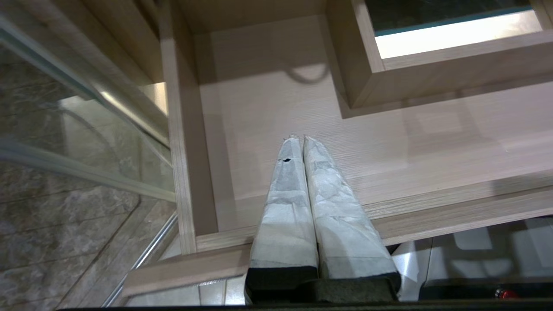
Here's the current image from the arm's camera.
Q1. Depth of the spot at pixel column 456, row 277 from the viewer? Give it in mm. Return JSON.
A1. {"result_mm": 435}

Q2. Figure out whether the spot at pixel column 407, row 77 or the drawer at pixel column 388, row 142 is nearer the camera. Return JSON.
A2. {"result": "spot at pixel column 407, row 77"}

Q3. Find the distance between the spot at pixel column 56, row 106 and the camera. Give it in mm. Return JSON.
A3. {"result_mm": 318}

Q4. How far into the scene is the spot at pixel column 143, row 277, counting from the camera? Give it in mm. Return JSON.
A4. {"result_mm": 238}

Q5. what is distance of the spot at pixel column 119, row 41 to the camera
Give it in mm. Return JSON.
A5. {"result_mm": 430}

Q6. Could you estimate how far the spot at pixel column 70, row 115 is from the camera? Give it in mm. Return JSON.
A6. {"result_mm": 336}

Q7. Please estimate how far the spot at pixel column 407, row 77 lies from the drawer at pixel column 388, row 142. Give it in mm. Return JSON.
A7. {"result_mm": 113}

